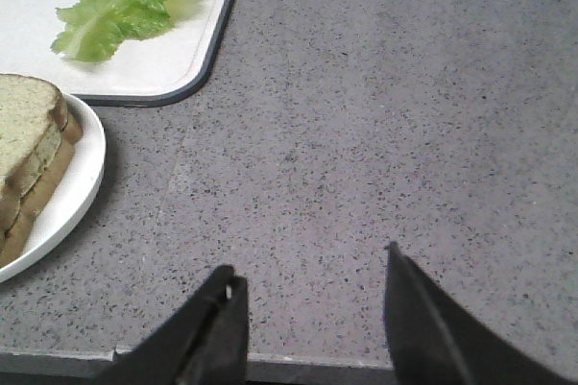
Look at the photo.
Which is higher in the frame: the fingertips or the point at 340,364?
the fingertips
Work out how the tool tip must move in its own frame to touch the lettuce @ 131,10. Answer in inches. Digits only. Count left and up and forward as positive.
(6.6, 2.0, 14.5)
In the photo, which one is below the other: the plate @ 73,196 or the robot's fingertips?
the robot's fingertips
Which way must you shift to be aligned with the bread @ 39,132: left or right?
left
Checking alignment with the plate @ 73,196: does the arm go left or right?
left
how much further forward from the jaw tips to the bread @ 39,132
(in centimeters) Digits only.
20.5
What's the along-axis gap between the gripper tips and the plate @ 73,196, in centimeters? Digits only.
19.4
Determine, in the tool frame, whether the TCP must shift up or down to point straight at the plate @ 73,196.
down
